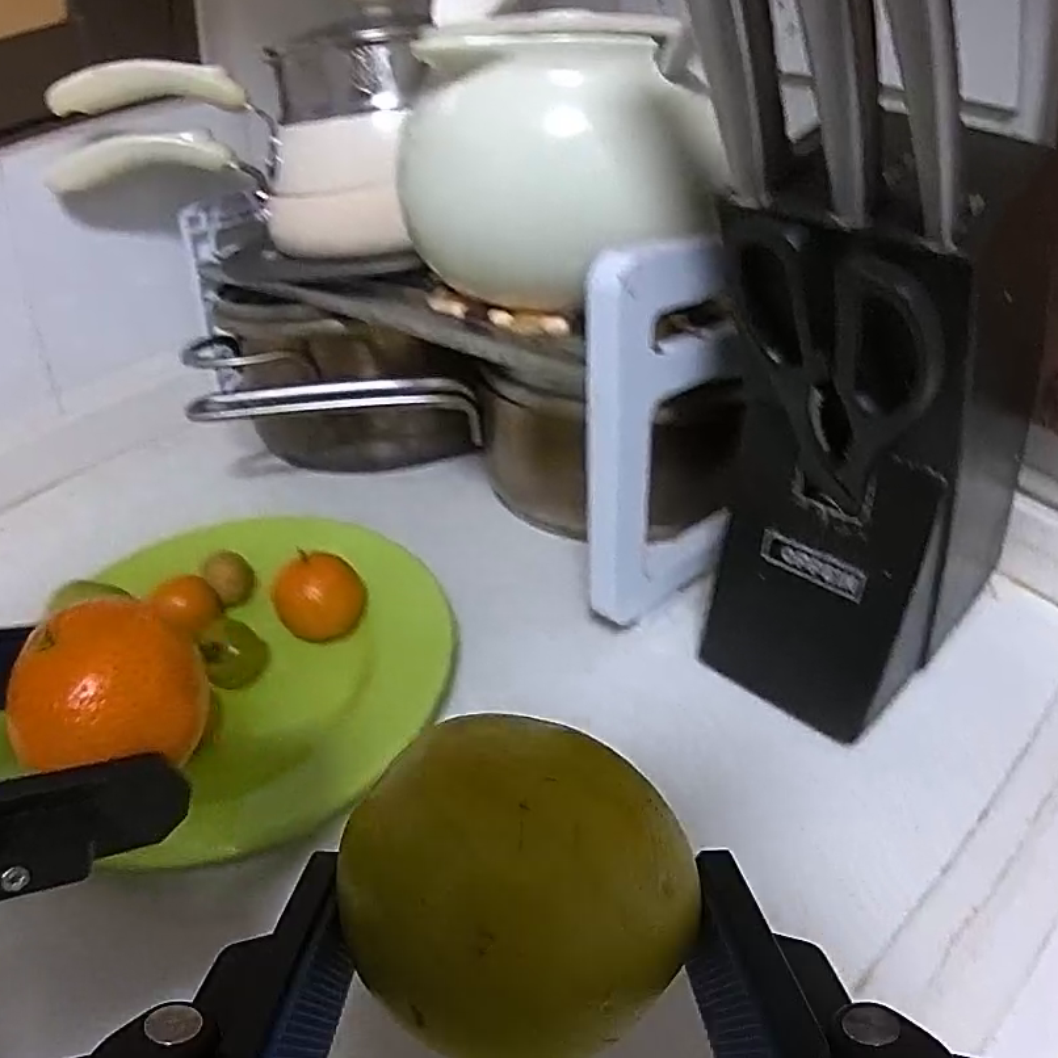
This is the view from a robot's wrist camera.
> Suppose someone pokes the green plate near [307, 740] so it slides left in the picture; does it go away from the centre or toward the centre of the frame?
away from the centre
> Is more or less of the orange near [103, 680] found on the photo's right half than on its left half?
less
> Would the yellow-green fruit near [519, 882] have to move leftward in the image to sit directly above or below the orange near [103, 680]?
yes
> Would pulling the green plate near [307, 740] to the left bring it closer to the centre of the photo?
no
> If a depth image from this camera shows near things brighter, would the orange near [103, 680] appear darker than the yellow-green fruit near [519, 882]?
yes
